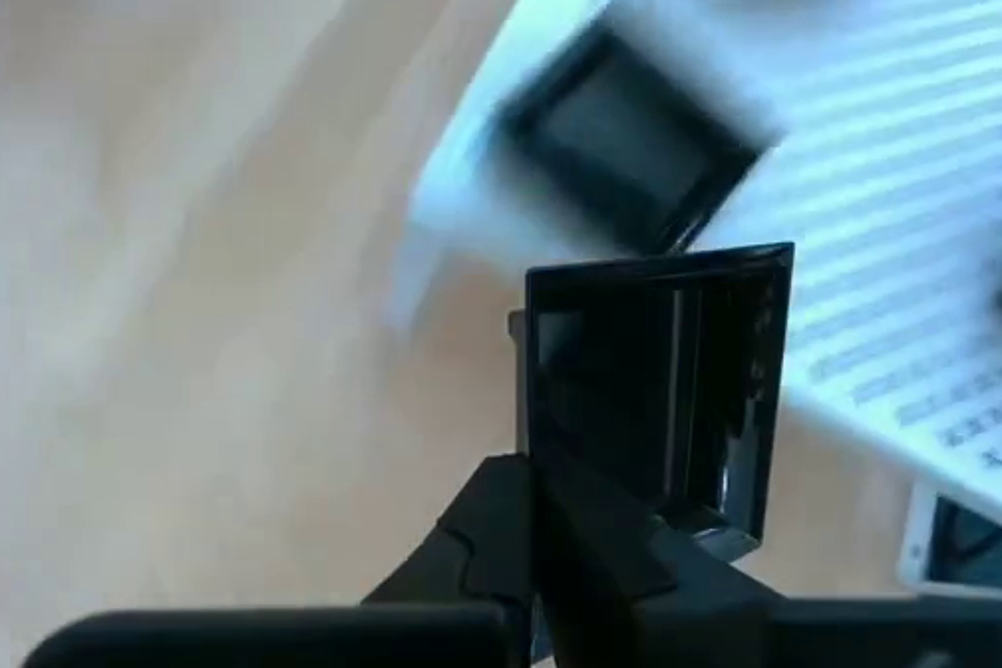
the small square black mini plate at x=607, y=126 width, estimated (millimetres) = 66
